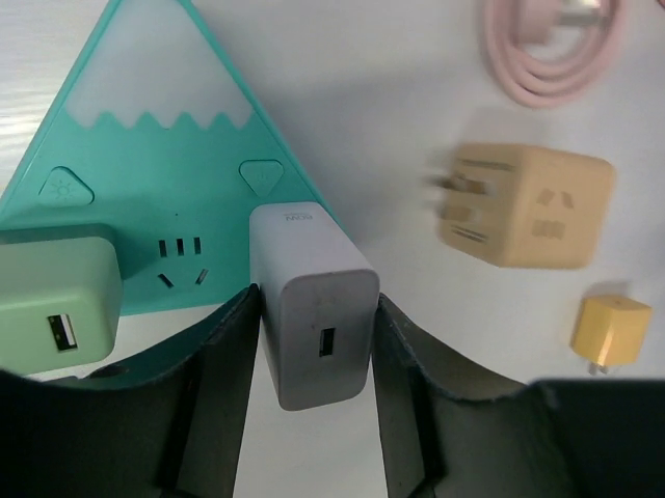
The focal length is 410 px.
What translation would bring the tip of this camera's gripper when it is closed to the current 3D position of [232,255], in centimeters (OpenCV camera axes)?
(-3.5, -1.6, 1.8)

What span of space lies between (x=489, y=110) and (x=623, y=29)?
9.6cm

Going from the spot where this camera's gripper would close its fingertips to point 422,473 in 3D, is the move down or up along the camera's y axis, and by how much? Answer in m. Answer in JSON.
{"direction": "down", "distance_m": 0.020}

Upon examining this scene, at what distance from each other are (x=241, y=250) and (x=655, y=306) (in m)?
0.338

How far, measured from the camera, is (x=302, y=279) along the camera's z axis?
0.112 m

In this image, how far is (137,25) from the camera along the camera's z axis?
0.129 m

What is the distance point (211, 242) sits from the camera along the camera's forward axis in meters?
0.162

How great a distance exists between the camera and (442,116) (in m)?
0.215

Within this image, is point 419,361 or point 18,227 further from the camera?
point 18,227

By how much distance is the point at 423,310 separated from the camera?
9.66 inches

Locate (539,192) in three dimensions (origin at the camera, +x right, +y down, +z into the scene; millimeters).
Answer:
(92, -26, 179)

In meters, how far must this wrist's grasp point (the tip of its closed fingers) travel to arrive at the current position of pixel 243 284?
0.041

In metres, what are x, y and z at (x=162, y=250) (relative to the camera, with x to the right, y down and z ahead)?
(-0.066, 0.000, 0.158)

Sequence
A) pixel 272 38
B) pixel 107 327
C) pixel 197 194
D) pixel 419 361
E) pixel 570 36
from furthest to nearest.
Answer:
pixel 570 36 → pixel 272 38 → pixel 197 194 → pixel 107 327 → pixel 419 361

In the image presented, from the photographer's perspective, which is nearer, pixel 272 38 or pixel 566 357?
pixel 272 38

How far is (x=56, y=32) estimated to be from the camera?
15.2cm

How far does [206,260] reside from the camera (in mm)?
165

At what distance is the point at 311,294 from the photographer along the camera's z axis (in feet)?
0.377

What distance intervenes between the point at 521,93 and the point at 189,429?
0.229m

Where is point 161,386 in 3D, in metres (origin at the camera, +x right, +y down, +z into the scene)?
(-0.027, 0.021, 0.064)

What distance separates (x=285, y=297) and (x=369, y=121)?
4.83 inches

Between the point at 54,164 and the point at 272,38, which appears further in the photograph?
the point at 272,38

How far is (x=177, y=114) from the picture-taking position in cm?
14.0

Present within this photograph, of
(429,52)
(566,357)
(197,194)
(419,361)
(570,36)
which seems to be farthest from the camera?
(566,357)

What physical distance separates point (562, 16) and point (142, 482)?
0.770 feet

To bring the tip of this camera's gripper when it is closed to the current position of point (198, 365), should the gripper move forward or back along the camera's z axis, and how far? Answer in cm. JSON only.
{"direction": "back", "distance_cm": 6.9}

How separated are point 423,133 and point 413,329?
0.456 feet
